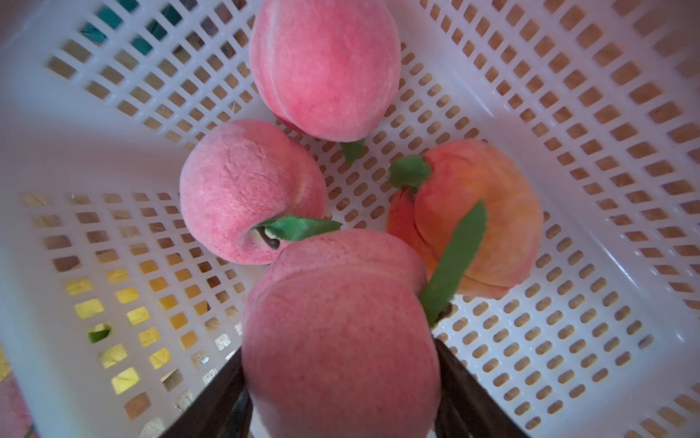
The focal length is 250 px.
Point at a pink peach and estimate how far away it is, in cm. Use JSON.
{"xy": [341, 367], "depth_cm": 6.8}
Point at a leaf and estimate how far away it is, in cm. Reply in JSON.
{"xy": [404, 180], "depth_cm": 13.4}
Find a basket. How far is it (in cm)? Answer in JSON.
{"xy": [570, 81], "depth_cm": 12.1}
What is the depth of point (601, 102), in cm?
11.5
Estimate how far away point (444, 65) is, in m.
0.168
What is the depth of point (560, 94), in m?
0.126
